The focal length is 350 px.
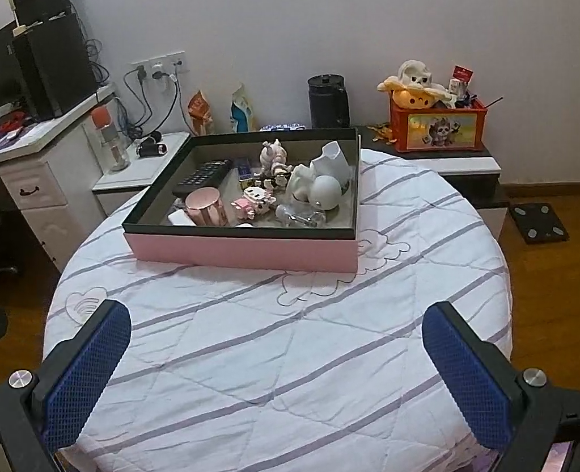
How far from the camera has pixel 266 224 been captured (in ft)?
1.474

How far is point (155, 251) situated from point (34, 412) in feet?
1.232

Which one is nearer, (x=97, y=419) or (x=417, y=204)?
(x=97, y=419)

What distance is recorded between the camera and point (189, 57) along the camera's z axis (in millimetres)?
1204

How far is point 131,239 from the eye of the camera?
1.345 ft

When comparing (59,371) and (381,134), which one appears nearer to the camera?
(59,371)

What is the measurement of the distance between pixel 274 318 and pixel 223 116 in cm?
120.1

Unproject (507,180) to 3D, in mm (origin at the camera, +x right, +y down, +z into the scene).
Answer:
(1048, -240, 1434)

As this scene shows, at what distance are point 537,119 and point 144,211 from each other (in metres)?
1.580

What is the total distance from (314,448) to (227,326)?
0.502 ft

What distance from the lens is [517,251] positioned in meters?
1.233

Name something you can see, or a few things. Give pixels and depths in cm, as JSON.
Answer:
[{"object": "black jar", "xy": [329, 99], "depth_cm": 113.4}, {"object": "pink round tin", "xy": [207, 205], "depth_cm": 40.9}, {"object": "striped white cloth", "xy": [280, 355], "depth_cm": 30.9}, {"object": "black remote", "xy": [203, 171], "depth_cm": 51.9}, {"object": "white ornament", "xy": [323, 179], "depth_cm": 43.3}, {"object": "orange toy box", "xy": [440, 125], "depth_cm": 106.1}]

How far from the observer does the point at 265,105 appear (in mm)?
1323

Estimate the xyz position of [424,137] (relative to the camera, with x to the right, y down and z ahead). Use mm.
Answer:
(463, -328, 1100)

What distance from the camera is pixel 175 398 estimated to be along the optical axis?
0.281m

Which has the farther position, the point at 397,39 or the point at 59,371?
the point at 397,39

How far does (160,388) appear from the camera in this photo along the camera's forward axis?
0.289 meters

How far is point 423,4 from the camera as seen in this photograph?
39.02 inches
